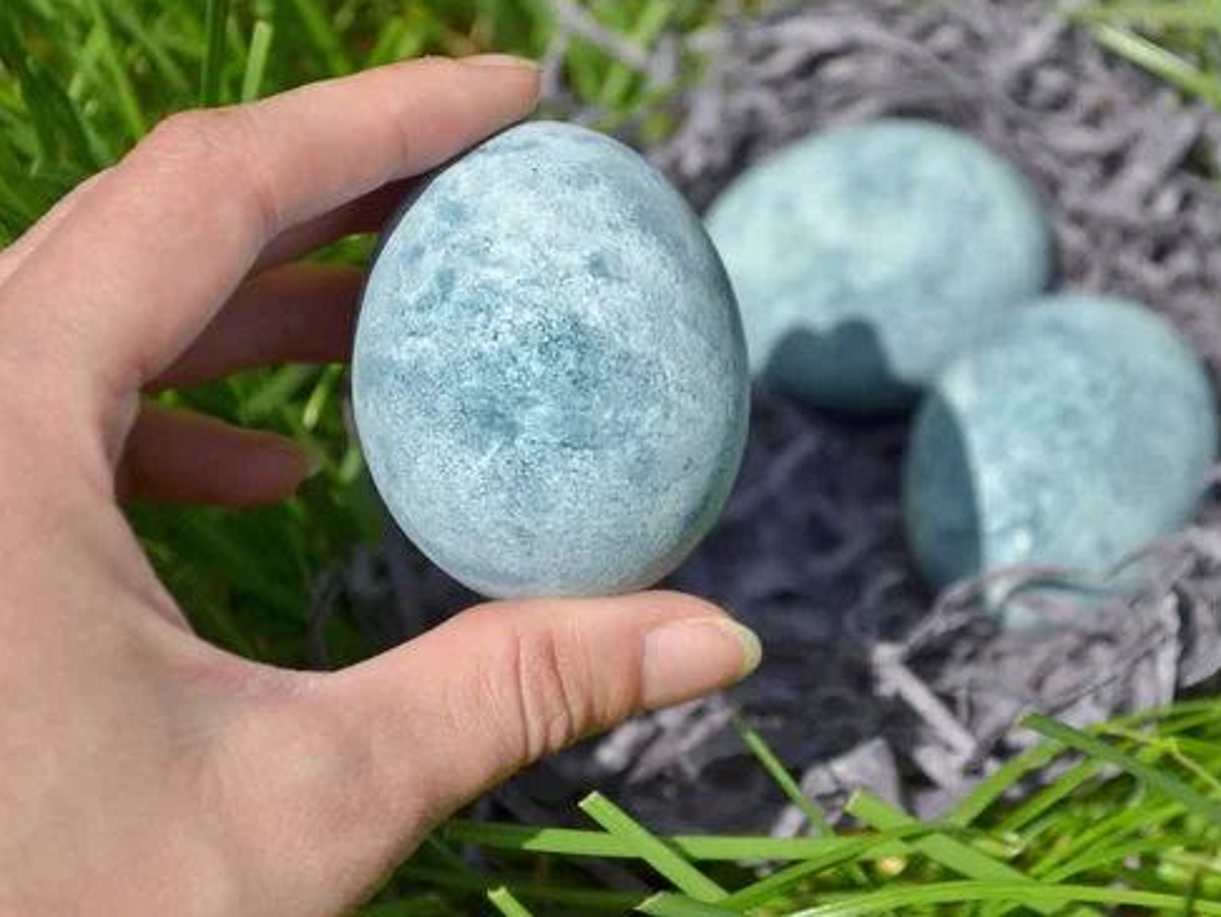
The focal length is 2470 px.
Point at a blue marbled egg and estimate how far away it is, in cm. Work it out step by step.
Location: (548, 368)
Edge pixels: (533, 126), (569, 594)
Size in pixels = sqrt((569 - 533)^2 + (594 - 126)^2) = 469 px
Actual size ≈ 5.6 cm
Depth = focal length * actual size / size in pixels = 2470 * 5.6 / 469 = 29.5 cm
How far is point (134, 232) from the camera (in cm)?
28.4
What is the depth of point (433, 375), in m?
0.292
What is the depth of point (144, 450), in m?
0.336
